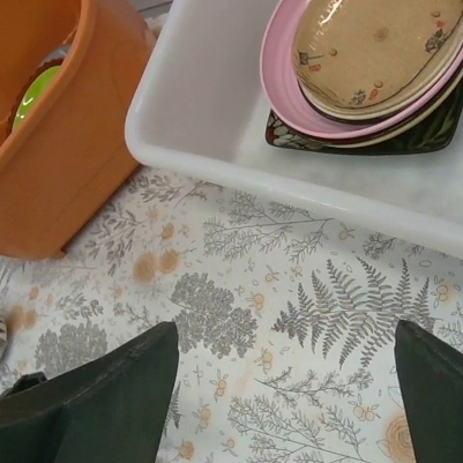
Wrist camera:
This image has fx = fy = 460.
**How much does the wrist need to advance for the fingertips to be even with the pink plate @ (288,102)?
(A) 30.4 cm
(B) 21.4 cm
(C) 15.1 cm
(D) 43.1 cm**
A

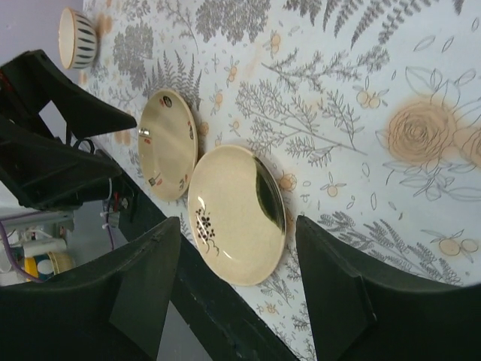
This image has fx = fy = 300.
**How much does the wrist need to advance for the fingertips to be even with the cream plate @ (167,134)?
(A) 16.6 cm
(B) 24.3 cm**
B

